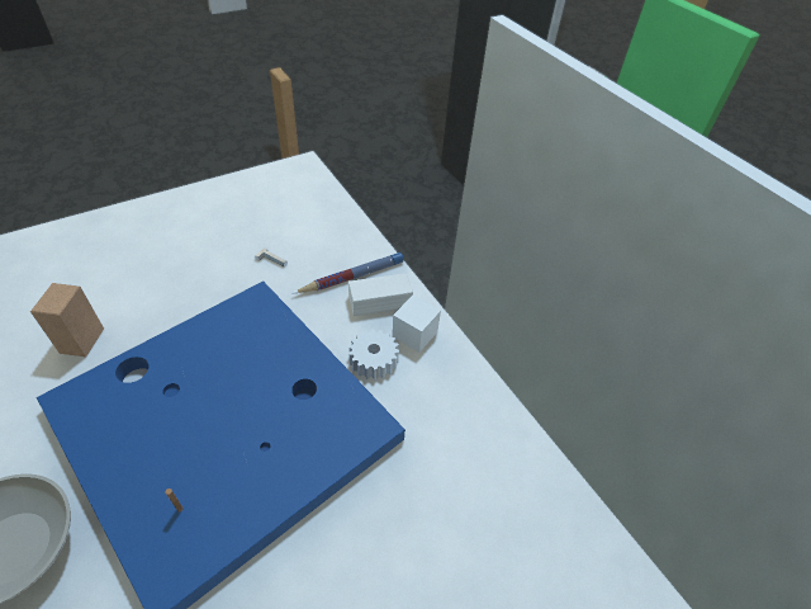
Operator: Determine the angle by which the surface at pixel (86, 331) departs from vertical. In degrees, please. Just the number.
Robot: 0
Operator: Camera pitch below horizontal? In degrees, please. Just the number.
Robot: 48
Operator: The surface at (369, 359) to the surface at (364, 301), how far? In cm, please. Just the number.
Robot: 6.7
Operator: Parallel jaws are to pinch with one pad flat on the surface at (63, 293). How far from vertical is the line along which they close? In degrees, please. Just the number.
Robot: 1
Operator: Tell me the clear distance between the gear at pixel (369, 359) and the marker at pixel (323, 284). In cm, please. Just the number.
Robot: 7.7
